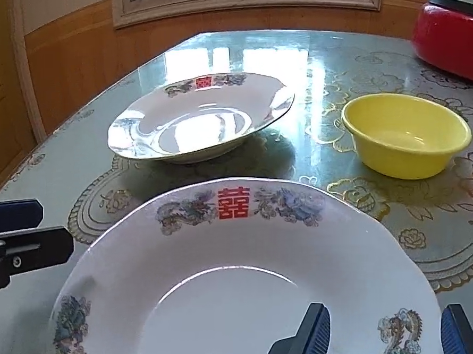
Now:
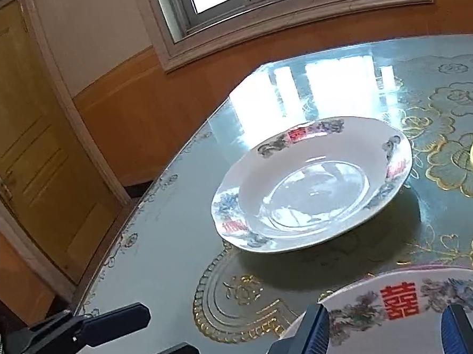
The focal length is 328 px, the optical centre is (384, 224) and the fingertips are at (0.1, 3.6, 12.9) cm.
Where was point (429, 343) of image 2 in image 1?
[253, 248]
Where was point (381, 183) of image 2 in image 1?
[258, 123]
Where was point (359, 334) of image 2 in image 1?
[189, 227]
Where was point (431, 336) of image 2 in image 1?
[255, 241]
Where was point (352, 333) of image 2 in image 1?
[183, 225]
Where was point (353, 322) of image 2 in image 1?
[187, 216]
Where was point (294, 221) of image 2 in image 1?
[175, 149]
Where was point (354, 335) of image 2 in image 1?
[185, 228]
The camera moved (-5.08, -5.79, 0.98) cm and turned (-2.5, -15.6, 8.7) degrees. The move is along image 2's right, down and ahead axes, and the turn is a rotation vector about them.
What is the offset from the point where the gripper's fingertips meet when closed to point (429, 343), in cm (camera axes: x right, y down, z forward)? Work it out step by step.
In image 1: (253, 248)
Lens distortion: small
Without the rotation = (253, 248) rotated by (2.5, 15.6, -8.7) degrees = (352, 244)
Parallax in y = 244 - 343 = -99 px
Pixels from centre = 244 - 224 = 20 px
Depth = (focal length · move down - pixels from centre · move ahead) / parallax = (328 · (-5.79) - 20 · 0.98) / (-99) = (-1899.12 - 19.6) / (-99) = -1918.72 / (-99) = 19.4 cm
Right of the camera ≈ 2.8 cm
Down from the camera ≈ 7.4 cm
From the fingertips = (right, down, depth) - fingertips = (2.8, 7.4, 19.4) - (0.1, 3.6, 12.9) = (2.7, 3.8, 6.5) cm
Would the fingertips close on that exact spot? no
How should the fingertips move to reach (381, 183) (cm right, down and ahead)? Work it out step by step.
In image 1: (258, 123)
Lens distortion: too large to triangulate
Estimated depth ≈ 29.1 cm
Right of the camera = (x - centre x) · depth / focal length = (381 - 384) · 29.1 / 328 = -0.3 cm
Down from the camera = (y - centre y) · depth / focal length = (183 - 224) · 29.1 / 328 = -3.6 cm
From the fingertips = (right, down, depth) - fingertips = (-0.3, -3.6, 29.1) - (0.1, 3.6, 12.9) = (-0.4, -7.2, 16.2) cm
Would the fingertips close on that exact spot? no
